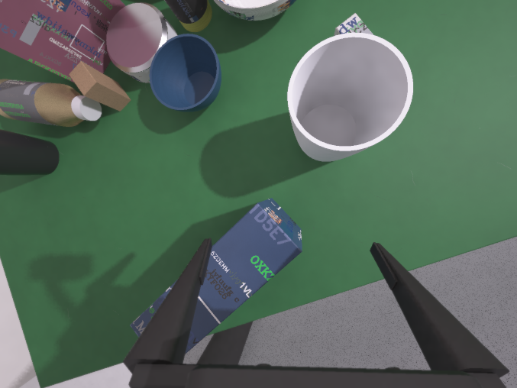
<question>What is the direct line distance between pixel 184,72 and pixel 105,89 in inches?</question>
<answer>3.8</answer>
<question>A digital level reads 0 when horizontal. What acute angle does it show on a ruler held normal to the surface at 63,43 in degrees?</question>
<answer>0</answer>
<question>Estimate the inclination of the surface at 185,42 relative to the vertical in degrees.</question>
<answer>11</answer>
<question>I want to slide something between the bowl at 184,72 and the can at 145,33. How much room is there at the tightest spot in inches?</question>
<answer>0.4</answer>
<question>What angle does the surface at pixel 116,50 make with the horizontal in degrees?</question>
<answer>0</answer>
